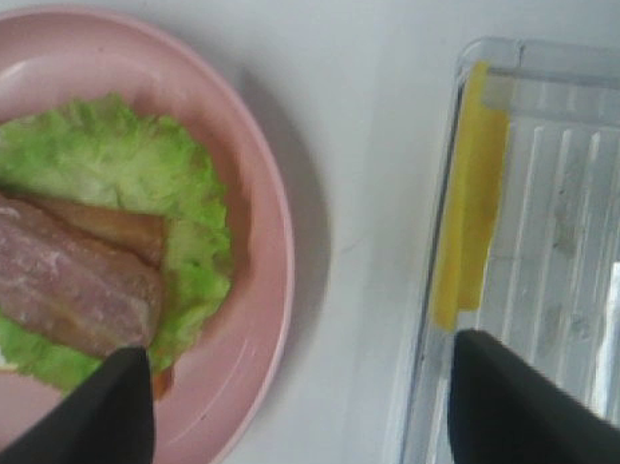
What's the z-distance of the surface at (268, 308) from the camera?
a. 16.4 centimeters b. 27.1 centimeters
b.
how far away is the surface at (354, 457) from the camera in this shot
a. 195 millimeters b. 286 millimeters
b.
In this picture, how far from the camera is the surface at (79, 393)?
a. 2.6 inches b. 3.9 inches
b.
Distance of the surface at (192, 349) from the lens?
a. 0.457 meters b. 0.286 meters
b.
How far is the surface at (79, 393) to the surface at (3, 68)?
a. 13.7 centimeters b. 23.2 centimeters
b.
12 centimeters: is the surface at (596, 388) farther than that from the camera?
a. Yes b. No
a.
